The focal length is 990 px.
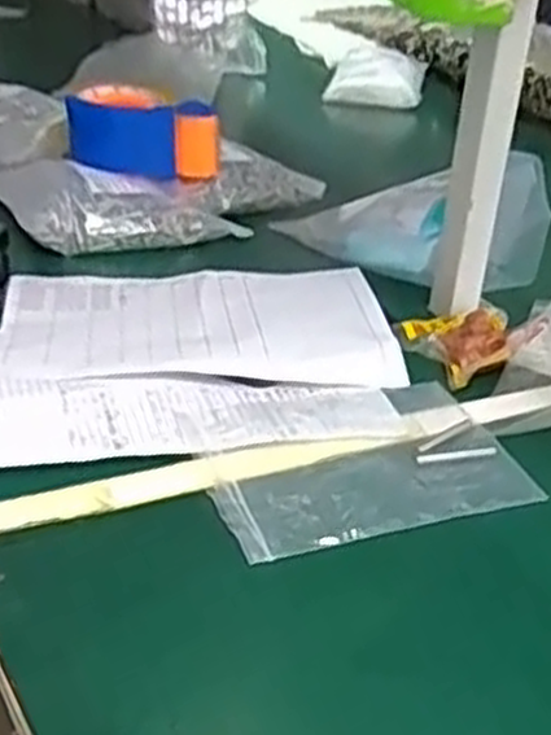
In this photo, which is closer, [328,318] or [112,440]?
[112,440]

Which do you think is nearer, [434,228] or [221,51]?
[434,228]

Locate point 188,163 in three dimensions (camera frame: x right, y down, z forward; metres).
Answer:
(-0.079, -0.187, 1.008)

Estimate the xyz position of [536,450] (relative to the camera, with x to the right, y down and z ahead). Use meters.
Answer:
(0.179, 0.056, 0.668)

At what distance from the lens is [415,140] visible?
1558 mm

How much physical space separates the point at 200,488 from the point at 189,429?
0.054m

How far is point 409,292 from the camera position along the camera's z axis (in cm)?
90.0

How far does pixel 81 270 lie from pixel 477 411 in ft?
1.338

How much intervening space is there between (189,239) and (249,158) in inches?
5.90

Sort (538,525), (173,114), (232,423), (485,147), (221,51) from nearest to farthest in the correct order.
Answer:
(538,525)
(232,423)
(485,147)
(173,114)
(221,51)

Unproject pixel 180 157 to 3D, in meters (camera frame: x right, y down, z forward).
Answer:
(-0.086, -0.192, 1.003)

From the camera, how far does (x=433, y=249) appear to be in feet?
2.798

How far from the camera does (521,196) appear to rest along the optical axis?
89.5cm

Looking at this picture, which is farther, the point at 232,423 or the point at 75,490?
the point at 232,423

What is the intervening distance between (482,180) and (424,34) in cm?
105.5

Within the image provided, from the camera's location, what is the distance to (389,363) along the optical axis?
2.512 ft

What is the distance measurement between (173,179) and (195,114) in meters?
0.063

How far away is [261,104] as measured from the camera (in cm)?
171.1

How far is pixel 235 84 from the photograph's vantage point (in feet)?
5.610

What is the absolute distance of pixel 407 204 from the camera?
2.883 feet

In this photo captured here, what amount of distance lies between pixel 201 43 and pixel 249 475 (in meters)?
1.305

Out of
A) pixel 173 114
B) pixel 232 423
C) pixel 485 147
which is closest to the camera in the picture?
pixel 232 423

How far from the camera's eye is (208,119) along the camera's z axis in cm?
99.6
